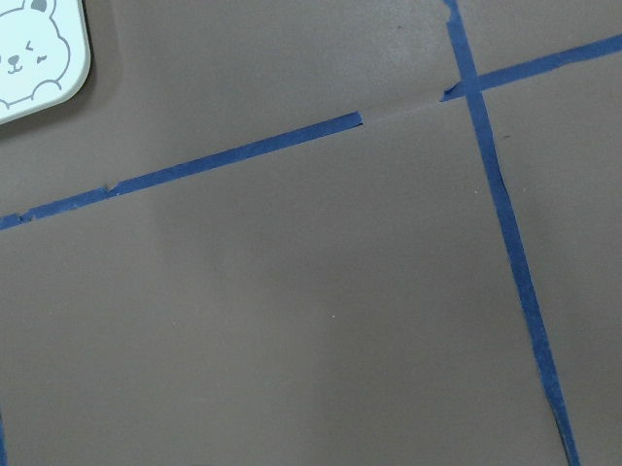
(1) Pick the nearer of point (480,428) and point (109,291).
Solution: Looks like point (480,428).
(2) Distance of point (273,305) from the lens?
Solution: Roughly 12.0 inches.
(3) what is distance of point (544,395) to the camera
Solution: It's 10.6 inches away.
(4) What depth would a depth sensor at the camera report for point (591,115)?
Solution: The camera is 10.6 inches from point (591,115).
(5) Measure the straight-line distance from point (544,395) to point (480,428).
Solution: The distance is about 1.7 inches.
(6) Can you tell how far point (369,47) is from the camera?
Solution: It's 11.8 inches away.
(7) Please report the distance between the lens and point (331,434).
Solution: The depth is 11.6 inches.
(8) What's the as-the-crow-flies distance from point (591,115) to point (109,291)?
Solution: ~13.6 inches
